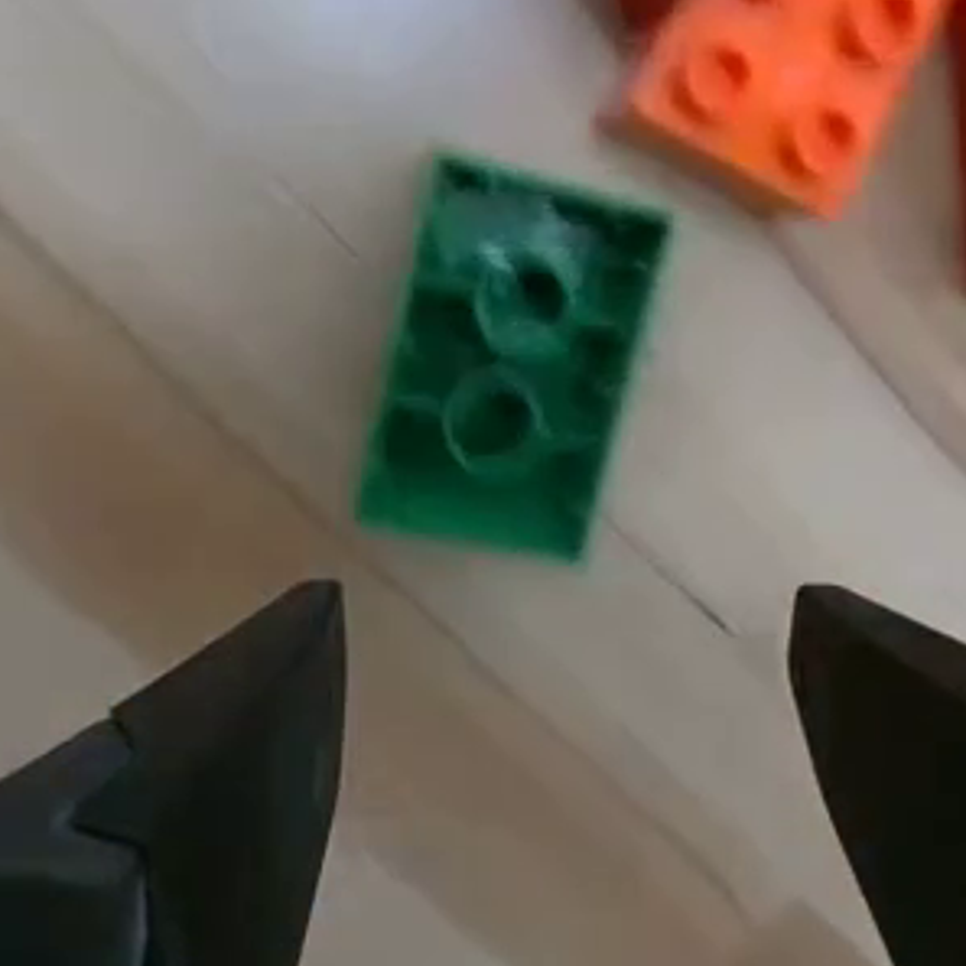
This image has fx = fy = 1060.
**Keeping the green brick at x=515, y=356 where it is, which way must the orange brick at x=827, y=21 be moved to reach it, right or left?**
left

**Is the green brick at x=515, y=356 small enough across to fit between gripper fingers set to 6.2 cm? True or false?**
True.

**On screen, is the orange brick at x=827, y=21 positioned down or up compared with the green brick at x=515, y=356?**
up

